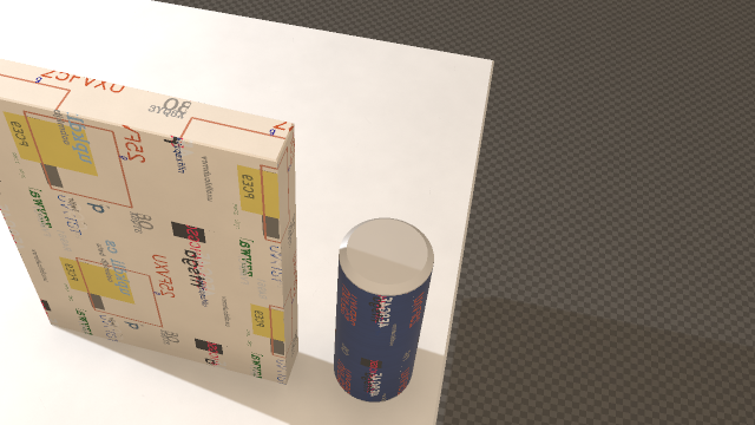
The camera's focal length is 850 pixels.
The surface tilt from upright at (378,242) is 90 degrees.
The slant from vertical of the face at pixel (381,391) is 0 degrees.
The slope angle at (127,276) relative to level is 90 degrees.
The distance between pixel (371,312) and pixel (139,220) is 13.5 centimeters.
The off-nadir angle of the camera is 39 degrees.
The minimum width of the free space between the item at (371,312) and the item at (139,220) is 2.6 centimeters.
